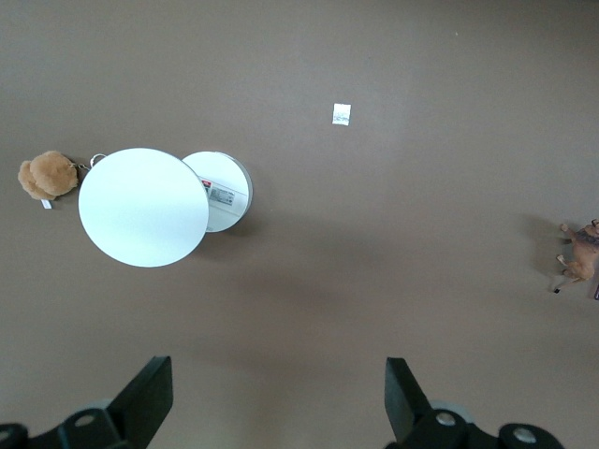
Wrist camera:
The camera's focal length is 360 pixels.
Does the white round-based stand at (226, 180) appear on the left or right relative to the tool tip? left
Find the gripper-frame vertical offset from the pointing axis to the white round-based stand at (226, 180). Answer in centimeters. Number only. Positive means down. -10.0
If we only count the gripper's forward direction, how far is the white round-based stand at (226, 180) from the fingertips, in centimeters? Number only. 36.8
